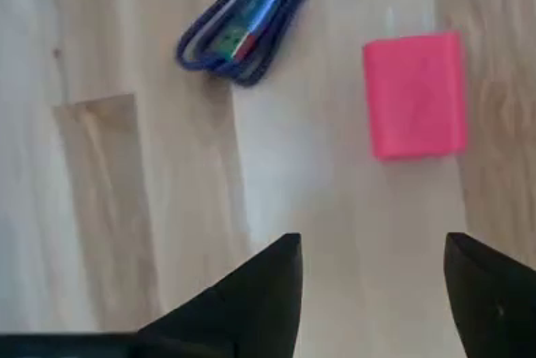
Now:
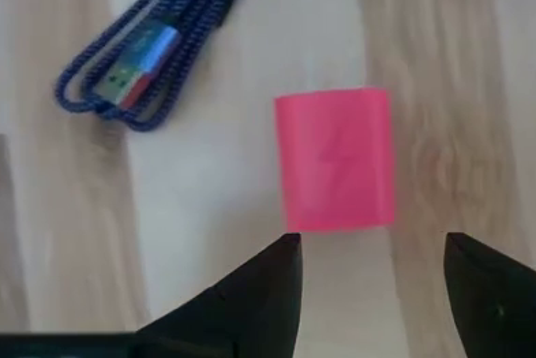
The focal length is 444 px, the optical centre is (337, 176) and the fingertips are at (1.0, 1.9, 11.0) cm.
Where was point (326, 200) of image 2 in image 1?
[407, 132]
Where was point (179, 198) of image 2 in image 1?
[277, 143]
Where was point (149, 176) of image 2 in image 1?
[250, 125]
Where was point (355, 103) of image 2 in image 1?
[433, 47]
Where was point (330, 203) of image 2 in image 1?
[410, 135]
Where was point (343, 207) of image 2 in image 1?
[422, 138]
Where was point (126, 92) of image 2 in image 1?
[239, 47]
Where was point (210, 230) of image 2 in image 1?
[303, 170]
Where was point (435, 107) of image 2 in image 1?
[500, 56]
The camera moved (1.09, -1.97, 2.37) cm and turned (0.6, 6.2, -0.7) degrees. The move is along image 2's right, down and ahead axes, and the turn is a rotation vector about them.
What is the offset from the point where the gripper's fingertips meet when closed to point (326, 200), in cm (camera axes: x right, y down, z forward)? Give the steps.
Match in image 1: (407, 132)
Lens distortion: small
With the camera's turn undone = (407, 132) rotated by (-0.6, -6.2, 0.7) degrees = (359, 138)
Parallax in y = 138 − 200 = -62 px
Pixels from centre = 138 − 176 = -38 px
Depth = (focal length × move down − pixels from centre × move ahead) / parallax = (444 × (-1.97) − (-38) × 2.37) / (-62) = (-874.68 − (-90.06)) / (-62) = -784.62 / (-62) = 12.7 cm
Right of the camera = (x − centre x) × depth / focal length = (326 − 337) × 12.7 / 444 = -0.3 cm
Down from the camera = (y − centre y) × depth / focal length = (200 − 176) × 12.7 / 444 = 0.7 cm
Offset = (right, down, depth) − fingertips = (-0.3, 0.7, 12.7) − (1.0, 1.9, 11.0) = (-1.3, -1.2, 1.7) cm
Would the fingertips close on that exact spot? no
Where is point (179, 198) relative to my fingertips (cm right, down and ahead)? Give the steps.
Match in image 1: (277, 143)
Lens distortion: small
With the camera's turn undone = (277, 143) rotated by (-0.6, -6.2, 0.7) degrees = (228, 146)
Parallax in y = 146 − 198 = -52 px
Pixels from centre = 146 − 176 = -30 px
Depth = (focal length × move down − pixels from centre × move ahead) / parallax = (444 × (-1.97) − (-30) × 2.37) / (-52) = (-874.68 − (-71.1)) / (-52) = -803.58 / (-52) = 15.5 cm
Right of the camera = (x − centre x) × depth / focal length = (179 − 337) × 15.5 / 444 = -5.5 cm
Down from the camera = (y − centre y) × depth / focal length = (198 − 176) × 15.5 / 444 = 0.8 cm
Offset = (right, down, depth) − fingertips = (-5.5, 0.8, 15.5) − (1.0, 1.9, 11.0) = (-6.5, -1.1, 4.5) cm
Would the fingertips close on that exact spot? no
